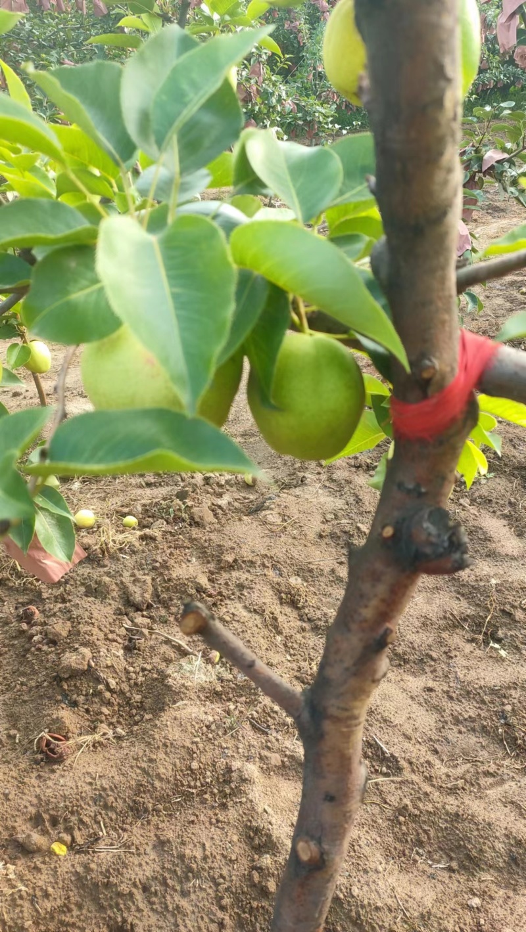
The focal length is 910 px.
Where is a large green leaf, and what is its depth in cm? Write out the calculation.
Position in the image: (141, 445)
Edges: (29, 466), (247, 457)
Apparent span = √((247 - 29)² + (466 - 457)²) = 218 px
Physical span ≈ 10.3 cm
Distance = focal length × physical span / apparent span = 910 × 10.3 / 218 = 43.0 cm
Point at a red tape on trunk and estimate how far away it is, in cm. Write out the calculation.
Position in the image: (448, 397)
Edges: (404, 438), (492, 342)
Apparent span = √((492 - 404)² + (438 - 342)²) = 130 px
Physical span ≈ 7.5 cm
Distance = focal length × physical span / apparent span = 910 × 7.5 / 130 = 52.5 cm
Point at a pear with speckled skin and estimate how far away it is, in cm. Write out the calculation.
Position in the image: (310, 398)
Edges: (296, 458), (325, 336)
Apparent span = √((325 - 296)² + (458 - 336)²) = 125 px
Physical span ≈ 7.3 cm
Distance = focal length × physical span / apparent span = 910 × 7.3 / 125 = 53.1 cm
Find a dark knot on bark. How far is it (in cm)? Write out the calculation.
Position in the image: (430, 542)
Edges: (394, 526), (470, 561)
Apparent span = √((470 - 394)² + (561 - 526)²) = 84 px
Physical span ≈ 5.0 cm
Distance = focal length × physical span / apparent span = 910 × 5.0 / 84 = 54.2 cm
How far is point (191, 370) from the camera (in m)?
0.399
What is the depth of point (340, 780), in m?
0.689
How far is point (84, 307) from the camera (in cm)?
48.2
